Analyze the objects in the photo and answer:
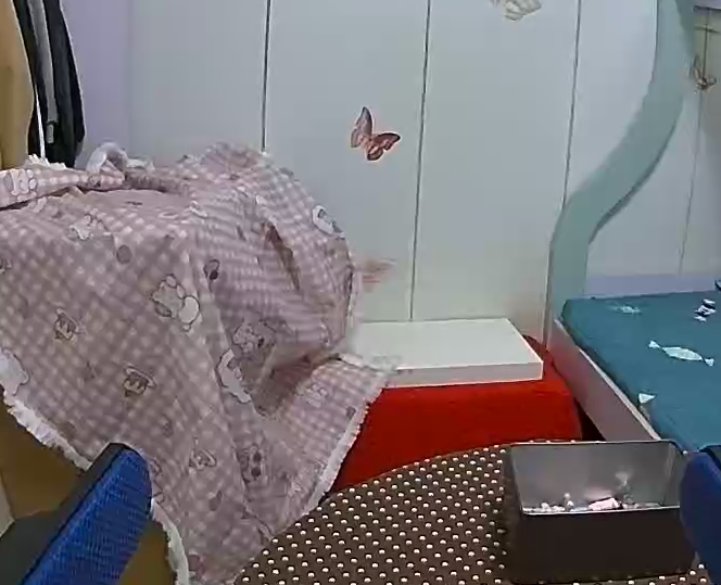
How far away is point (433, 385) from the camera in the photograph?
4.985 ft

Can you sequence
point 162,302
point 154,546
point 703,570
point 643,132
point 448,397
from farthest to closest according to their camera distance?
point 643,132
point 448,397
point 154,546
point 162,302
point 703,570

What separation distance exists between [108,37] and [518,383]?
1.282m

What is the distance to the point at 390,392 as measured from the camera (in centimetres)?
149.1

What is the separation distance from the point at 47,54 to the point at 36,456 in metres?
0.832

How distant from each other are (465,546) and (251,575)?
0.165m

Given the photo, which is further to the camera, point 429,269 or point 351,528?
point 429,269

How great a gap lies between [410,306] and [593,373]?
1.737 feet

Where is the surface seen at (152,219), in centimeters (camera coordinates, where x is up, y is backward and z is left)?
(10.6, -96.1, 31.2)

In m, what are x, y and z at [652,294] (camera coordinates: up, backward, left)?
(-0.011, -1.809, -0.844)

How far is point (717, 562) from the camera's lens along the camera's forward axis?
0.302 feet

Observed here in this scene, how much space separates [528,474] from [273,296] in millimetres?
750

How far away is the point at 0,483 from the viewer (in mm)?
1070

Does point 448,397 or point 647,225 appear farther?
point 647,225

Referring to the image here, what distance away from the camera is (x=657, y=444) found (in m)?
0.494

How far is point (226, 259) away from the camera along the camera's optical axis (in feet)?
3.382

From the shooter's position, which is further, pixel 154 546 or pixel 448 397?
pixel 448 397

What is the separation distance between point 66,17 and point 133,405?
99.2 cm

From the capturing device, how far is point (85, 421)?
0.980 metres

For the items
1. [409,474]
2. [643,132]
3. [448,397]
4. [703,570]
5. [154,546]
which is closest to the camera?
[703,570]

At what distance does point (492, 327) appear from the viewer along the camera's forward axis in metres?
1.745

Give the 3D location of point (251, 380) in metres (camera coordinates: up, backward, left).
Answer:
(-0.160, -1.200, 0.199)

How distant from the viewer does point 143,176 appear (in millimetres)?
1315
